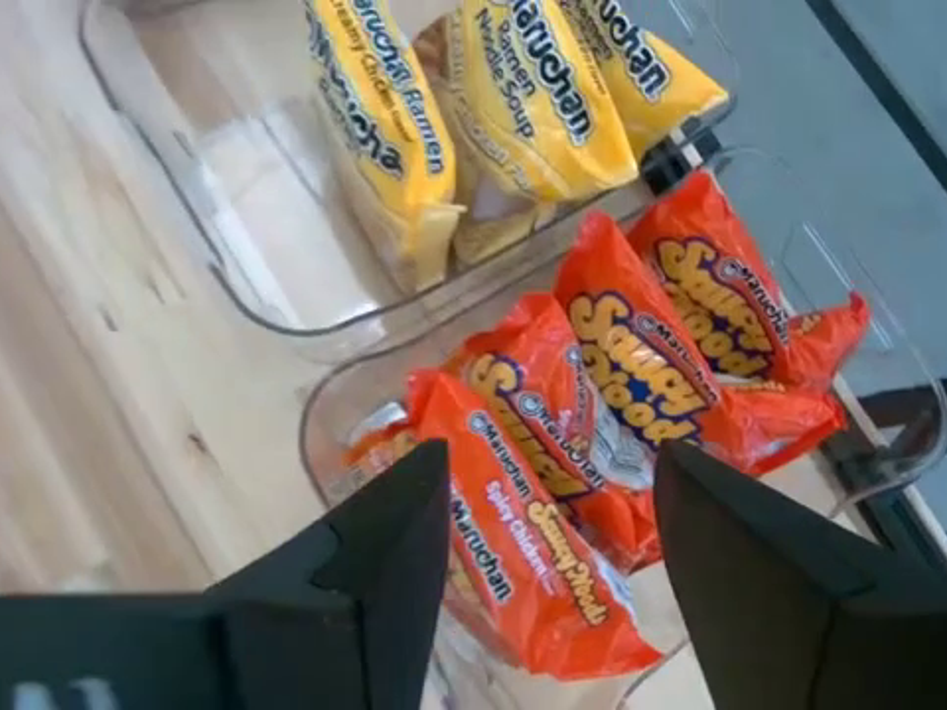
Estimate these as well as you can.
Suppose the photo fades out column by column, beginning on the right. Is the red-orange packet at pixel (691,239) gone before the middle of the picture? yes
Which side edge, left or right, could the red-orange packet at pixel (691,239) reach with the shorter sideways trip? right
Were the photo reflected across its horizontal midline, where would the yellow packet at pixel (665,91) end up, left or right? right
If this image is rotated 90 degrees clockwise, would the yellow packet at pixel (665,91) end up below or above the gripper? below
